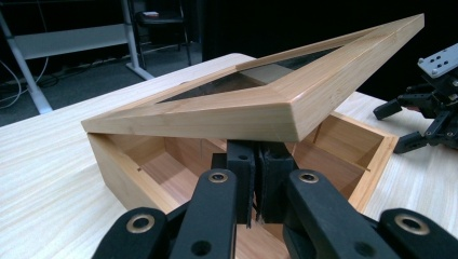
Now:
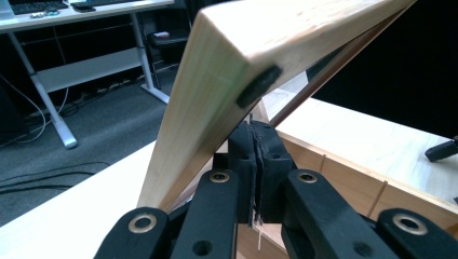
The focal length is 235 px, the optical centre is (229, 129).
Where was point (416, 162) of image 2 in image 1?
[365, 119]
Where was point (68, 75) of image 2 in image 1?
[49, 43]
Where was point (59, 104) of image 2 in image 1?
[38, 73]
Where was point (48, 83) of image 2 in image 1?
[26, 49]
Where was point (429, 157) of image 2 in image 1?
[376, 114]
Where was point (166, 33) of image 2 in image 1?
[156, 13]
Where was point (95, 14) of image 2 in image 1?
out of view
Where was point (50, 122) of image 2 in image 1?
[26, 91]
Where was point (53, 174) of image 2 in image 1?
hidden
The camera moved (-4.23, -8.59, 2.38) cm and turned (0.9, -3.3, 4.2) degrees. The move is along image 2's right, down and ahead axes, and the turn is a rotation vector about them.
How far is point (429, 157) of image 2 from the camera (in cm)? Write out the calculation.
In image 1: (376, 114)
Lens distortion: small
Corrected for the turn = (376, 114) rotated by (-0.9, 3.3, -4.2) degrees = (394, 106)
Shift in y = 106 − 157 = -51 px
Pixels from centre = 106 − 129 = -23 px
Depth = (focal length × move down − pixels from centre × move ahead) ÷ shift = (235 × (-8.59) − (-23) × 2.38) ÷ (-51) = (-2018.65 − (-54.74)) ÷ (-51) = -1963.91 ÷ (-51) = 38.5 cm
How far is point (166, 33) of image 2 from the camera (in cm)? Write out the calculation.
In image 1: (156, 13)
Lens distortion: small
Corrected for the turn = (156, 13) rotated by (-0.9, 3.3, -4.2) degrees = (163, 24)
Shift in y = 24 − 33 = -9 px, too small to triangulate
Depth by eye ≈ 202.7 cm
